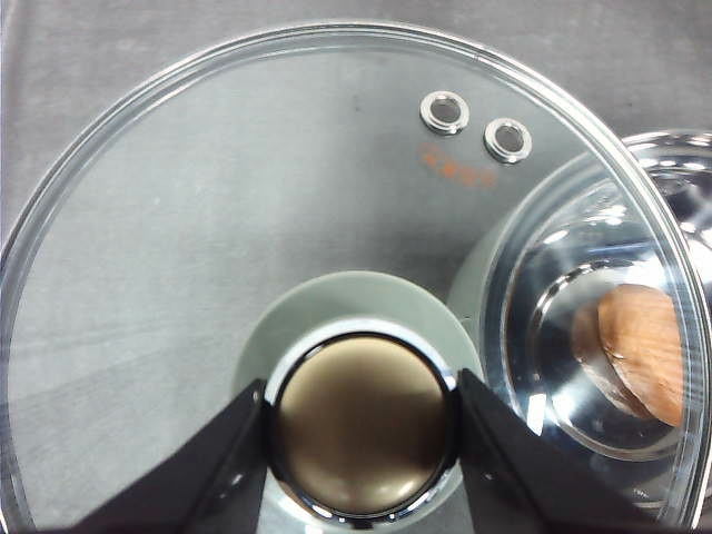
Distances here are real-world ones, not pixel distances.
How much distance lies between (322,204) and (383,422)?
0.353 m

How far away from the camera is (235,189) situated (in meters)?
0.435

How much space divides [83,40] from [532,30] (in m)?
0.416

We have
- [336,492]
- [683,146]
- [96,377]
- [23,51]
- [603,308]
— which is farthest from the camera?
[23,51]

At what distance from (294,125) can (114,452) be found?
0.989ft

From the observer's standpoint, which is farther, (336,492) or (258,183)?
(258,183)

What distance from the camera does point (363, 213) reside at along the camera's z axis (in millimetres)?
428

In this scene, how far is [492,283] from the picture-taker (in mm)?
270

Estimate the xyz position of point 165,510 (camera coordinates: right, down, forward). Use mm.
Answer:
(-25, 30, 63)

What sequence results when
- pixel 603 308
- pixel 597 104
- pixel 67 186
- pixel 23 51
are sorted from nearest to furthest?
pixel 67 186 → pixel 603 308 → pixel 597 104 → pixel 23 51

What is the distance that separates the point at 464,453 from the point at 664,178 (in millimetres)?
276

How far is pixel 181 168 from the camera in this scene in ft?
1.446

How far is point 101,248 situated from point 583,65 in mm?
447

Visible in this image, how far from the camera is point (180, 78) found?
0.564 feet

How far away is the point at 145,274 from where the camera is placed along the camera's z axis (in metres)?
0.420

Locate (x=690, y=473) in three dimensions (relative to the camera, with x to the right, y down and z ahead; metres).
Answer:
(0.105, 0.068, 0.167)

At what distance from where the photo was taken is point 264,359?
0.354 ft

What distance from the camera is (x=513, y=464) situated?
0.072 metres

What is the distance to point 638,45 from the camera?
456 millimetres

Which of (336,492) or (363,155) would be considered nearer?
(336,492)

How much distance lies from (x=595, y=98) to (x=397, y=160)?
18.3cm

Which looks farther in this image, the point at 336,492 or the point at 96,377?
the point at 96,377

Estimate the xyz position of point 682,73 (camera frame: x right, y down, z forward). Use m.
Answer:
(0.276, -0.170, 0.448)
